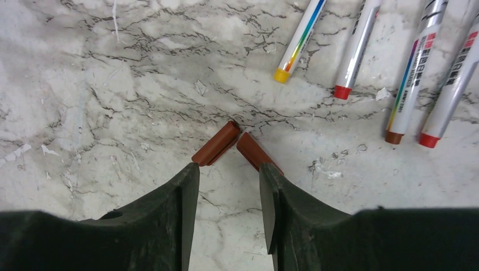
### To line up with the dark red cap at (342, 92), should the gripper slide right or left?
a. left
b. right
b.

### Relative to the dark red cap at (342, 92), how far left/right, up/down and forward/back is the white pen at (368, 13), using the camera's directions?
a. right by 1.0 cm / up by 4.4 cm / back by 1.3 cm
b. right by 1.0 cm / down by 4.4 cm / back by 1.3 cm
a.

